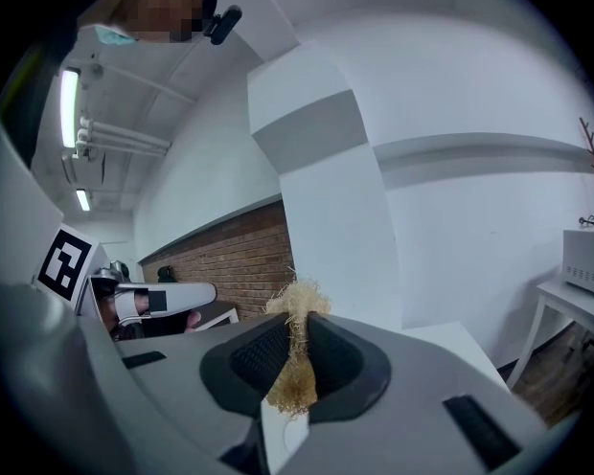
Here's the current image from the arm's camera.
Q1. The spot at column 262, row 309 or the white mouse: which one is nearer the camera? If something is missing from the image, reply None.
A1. None

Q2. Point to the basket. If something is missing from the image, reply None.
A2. None

Q3. Which sits further from the lens, the spot at column 196, row 123 or the spot at column 356, row 184?
A3. the spot at column 196, row 123

